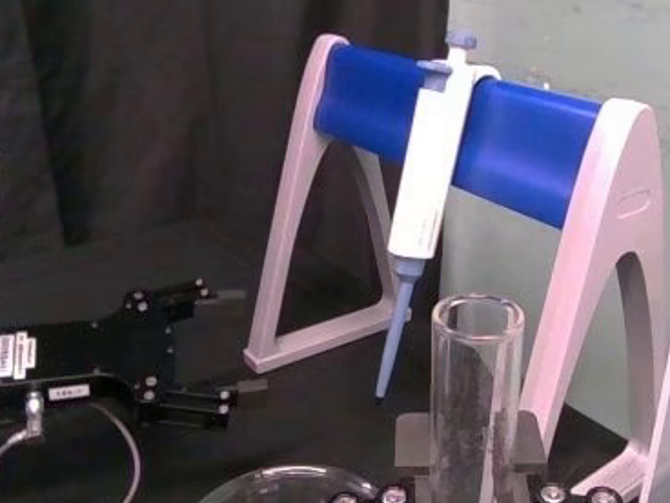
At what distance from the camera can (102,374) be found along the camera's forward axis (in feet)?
1.42

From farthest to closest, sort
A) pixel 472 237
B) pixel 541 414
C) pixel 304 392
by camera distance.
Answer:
pixel 472 237
pixel 304 392
pixel 541 414

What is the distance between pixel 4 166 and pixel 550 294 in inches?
25.09

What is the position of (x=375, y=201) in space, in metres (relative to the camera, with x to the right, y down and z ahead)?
(0.037, -0.045, 0.636)

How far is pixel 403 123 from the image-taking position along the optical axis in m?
0.48

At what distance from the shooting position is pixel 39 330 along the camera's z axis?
44.8 cm

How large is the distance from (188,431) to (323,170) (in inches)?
19.40

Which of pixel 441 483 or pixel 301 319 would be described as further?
pixel 301 319

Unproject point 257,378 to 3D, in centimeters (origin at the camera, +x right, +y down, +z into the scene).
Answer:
(-6.4, 10.7, 62.6)

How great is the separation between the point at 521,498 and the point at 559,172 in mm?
267

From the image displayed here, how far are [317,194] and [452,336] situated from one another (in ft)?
2.83

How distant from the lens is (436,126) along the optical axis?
1.354ft

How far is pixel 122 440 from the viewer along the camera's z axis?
1.803ft

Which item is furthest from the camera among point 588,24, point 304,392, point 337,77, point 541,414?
point 588,24

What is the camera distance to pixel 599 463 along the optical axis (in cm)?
52.1

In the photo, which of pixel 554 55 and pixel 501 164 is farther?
pixel 554 55

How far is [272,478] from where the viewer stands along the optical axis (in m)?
0.34

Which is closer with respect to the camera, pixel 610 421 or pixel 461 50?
pixel 461 50

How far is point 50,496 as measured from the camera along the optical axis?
0.50 metres

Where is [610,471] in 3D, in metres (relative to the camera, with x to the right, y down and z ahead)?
(0.190, 0.152, 0.486)

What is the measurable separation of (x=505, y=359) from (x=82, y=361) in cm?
35.3

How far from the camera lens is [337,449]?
549mm

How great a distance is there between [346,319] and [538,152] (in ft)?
1.13
